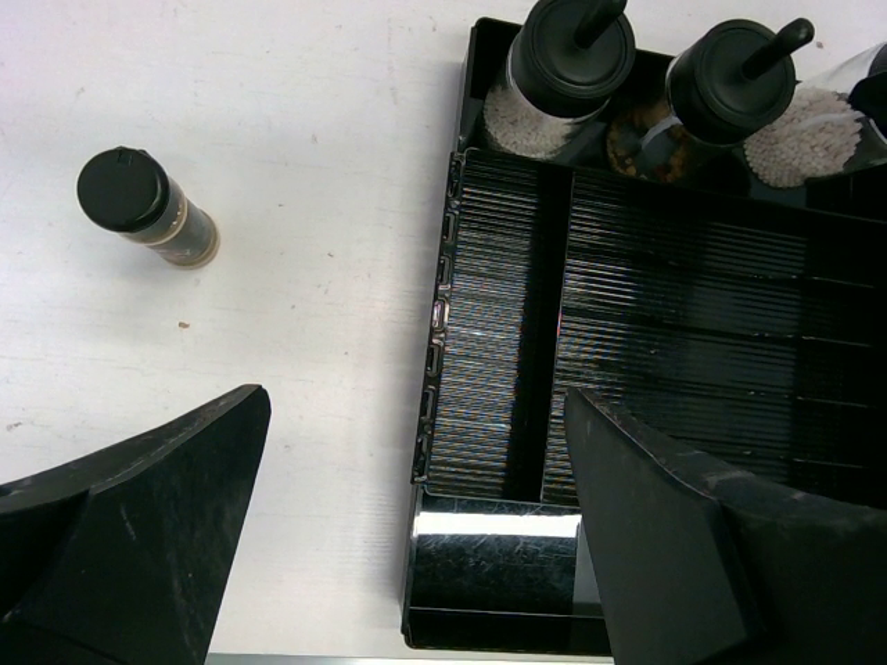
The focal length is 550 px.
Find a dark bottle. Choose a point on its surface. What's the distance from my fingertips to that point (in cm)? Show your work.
Where the fingertips would meet: at (413, 399), depth: about 14.9 cm
Dark bottle: at (128, 194), depth: about 25.4 cm
Ahead = object depth - fingertip depth = 25.4 - 14.9 = 10.5 cm
Right of the fingertips: about -13.8 cm
Down from the fingertips: about -8.4 cm
Distance = sqrt(ahead^2 + right^2 + down^2) = sqrt(10.5^2 + (-13.8)^2 + (-8.4)^2) = 19.3 cm
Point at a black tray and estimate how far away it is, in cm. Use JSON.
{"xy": [713, 304], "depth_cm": 39.3}
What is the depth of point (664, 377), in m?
0.386
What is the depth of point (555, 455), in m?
0.371
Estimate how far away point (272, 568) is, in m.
0.350
